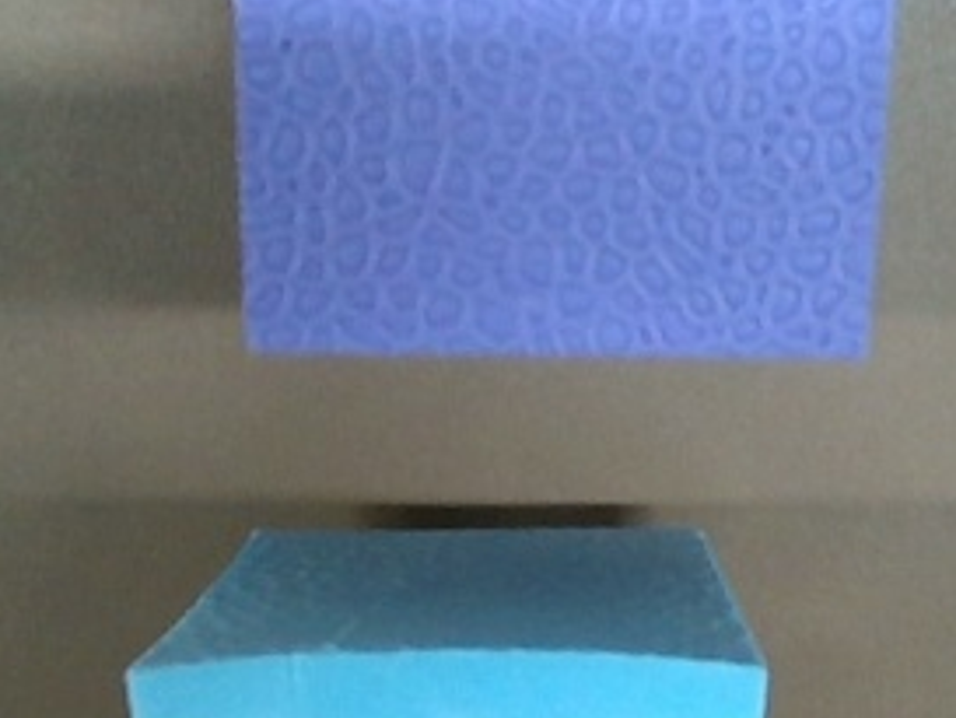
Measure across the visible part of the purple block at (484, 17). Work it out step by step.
Real span ≈ 5.6 cm
Edge pixels: (234, 14), (889, 24)
Span in the image = √((889 − 234)² + (24 − 14)²) = 655 px
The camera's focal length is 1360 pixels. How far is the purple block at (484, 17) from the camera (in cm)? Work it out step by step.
Depth = focal length × real span ÷ span in the image = 1360 × 5.6 ÷ 655 = 11.6 cm
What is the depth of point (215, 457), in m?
0.191
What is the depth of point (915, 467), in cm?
19.5
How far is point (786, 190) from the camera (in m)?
0.120
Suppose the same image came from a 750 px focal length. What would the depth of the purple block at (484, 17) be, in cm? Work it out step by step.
Depth = focal length × real span ÷ span in the image = 750 × 5.6 ÷ 655 = 6.4 cm
